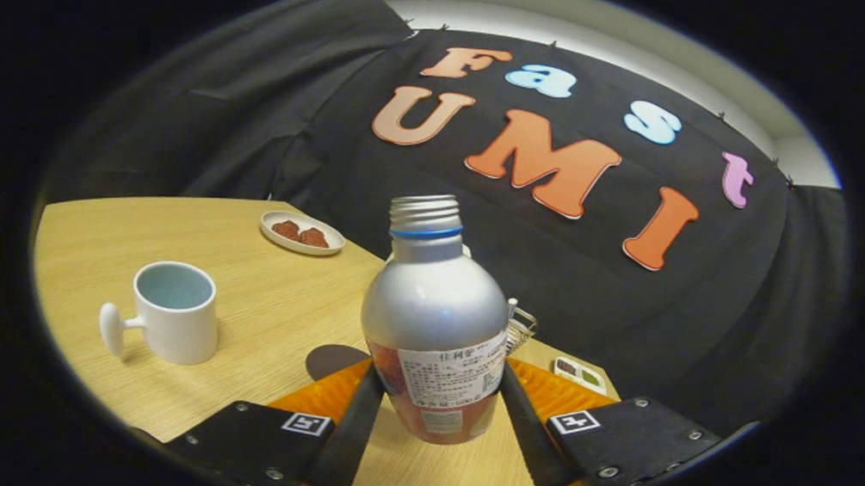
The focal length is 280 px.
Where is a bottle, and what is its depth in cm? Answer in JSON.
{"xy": [435, 316], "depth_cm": 9.6}
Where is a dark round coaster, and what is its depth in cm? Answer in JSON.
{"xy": [332, 358], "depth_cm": 31.4}
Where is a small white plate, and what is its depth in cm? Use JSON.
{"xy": [278, 216], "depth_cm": 58.3}
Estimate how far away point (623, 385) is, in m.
0.708
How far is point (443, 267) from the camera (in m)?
0.103
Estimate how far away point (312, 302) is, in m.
0.408
